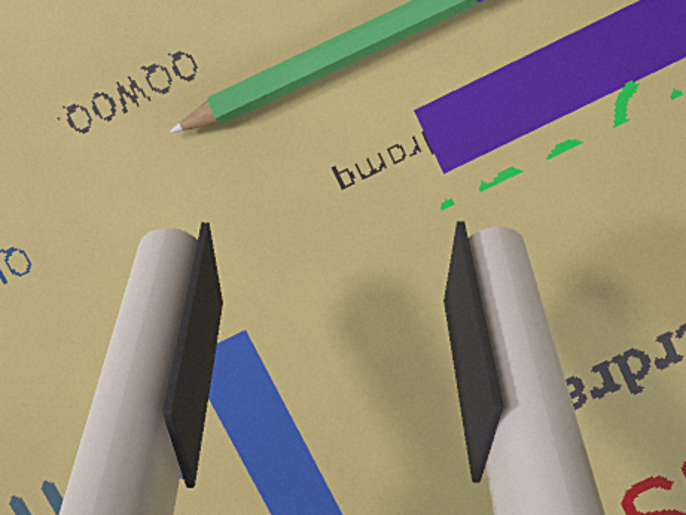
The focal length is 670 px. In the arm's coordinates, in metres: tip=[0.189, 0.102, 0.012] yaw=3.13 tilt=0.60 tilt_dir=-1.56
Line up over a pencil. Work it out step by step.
Pencil: pixel (348, 46)
Spot straight below the gripper: (337, 211)
Gap right in the image ~ 0.003 m
Gap up in the image ~ 0.041 m
Image right, in the arm's axes = (cos(yaw), sin(yaw)) = (cos(3.13), sin(3.13)) = (-1.000, 0.012)
Image up, in the arm's axes = (-sin(yaw), cos(yaw)) = (-0.012, -1.000)
Move = gap right * image right + gap up * image up = 0.003 * (-1.000, 0.012) + 0.041 * (-0.012, -1.000) = (-0.003, -0.041) m
New position = tip + move = (0.189, 0.102) + (-0.003, -0.041) = (0.186, 0.061) m
Length of the move = sqrt((-0.003)**2 + (-0.041)**2) = 0.041 m
Lined up before moving (within 0.02 m)? 0.041 >= 0.02, so no
